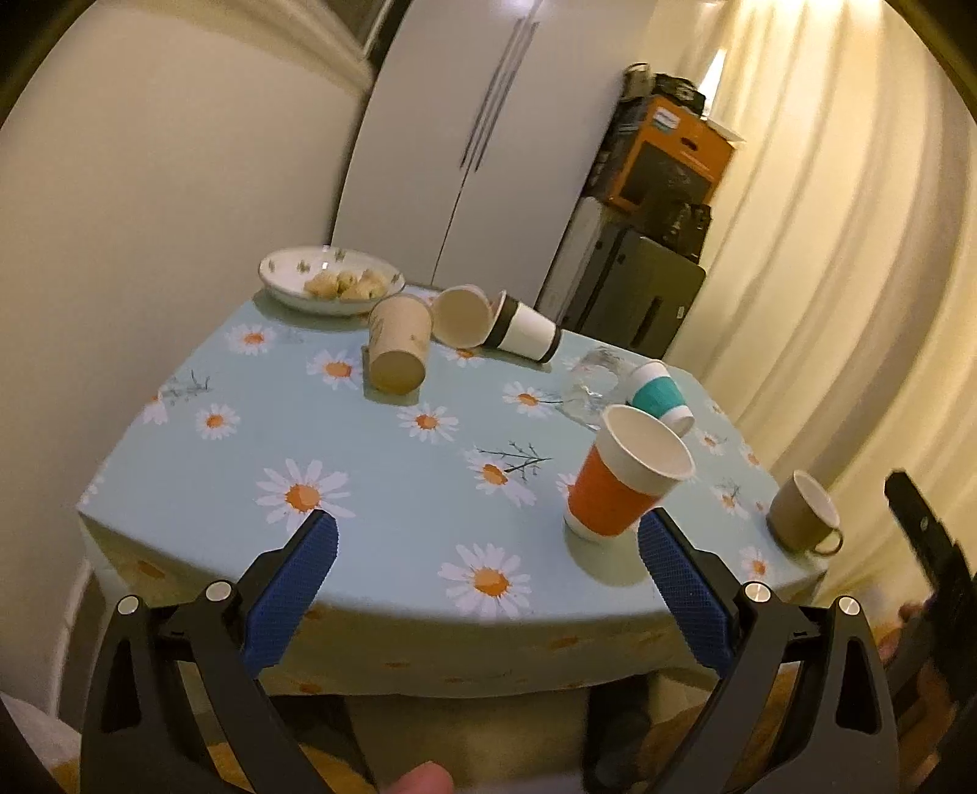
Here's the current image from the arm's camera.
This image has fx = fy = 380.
Which half of the photo should I crop off to remove the brown mug, right or left?
Answer:
right
If the orange paper cup at pixel column 623, row 483 were mistakenly moved to exactly where the brown mug is, would it shift to the right or left?
Answer:
right
If the teal cup at pixel column 660, row 400 were nudged slightly to the left from the camera's view, would the teal cup at pixel column 660, row 400 and the cream cup at pixel column 461, row 315 end up further apart or closer together?
Answer:
closer together
A rangefinder aimed at the orange paper cup at pixel column 623, row 483 accidentally measured the cream cup at pixel column 461, row 315 instead. Is the resulting reading for the orange paper cup at pixel column 623, row 483 too high or too low?
Answer:
too high
Suppose the wrist-camera picture is spun 180 degrees. Of the brown mug or the tan cup at pixel column 397, row 349, which ends up closer to the image's bottom?
Answer:
the tan cup
